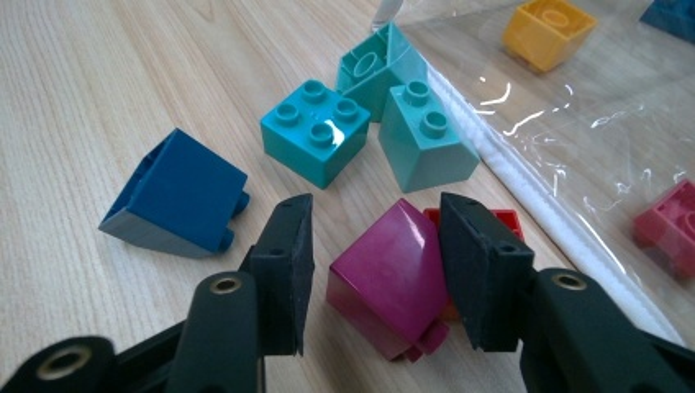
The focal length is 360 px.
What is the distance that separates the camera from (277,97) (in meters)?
0.17

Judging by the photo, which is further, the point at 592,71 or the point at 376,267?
the point at 592,71

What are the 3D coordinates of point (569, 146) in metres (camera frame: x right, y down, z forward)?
(0.106, -0.024, 0.168)

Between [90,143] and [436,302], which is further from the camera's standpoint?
[90,143]

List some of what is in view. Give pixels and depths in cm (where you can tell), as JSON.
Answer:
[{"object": "dark blue brick", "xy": [176, 192], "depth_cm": 10.9}, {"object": "red brick", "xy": [513, 221]}, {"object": "magenta sloped brick", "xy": [386, 274], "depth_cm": 8.7}]

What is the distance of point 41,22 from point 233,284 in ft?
0.67

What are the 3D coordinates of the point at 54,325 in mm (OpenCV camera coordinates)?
(-91, 40, 110)

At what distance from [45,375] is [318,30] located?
0.19 metres

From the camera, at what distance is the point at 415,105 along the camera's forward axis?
0.431ft

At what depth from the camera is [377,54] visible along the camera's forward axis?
6.49 inches

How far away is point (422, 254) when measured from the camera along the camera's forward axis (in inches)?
3.60

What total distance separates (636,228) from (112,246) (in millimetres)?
203

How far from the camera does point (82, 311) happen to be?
4.43 inches

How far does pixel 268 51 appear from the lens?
0.18m

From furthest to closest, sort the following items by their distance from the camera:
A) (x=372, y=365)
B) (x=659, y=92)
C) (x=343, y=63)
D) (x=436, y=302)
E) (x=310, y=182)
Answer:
(x=659, y=92)
(x=343, y=63)
(x=310, y=182)
(x=372, y=365)
(x=436, y=302)

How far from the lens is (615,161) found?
6.54 inches

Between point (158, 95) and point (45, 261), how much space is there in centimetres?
8.2

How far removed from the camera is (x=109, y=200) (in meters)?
0.13
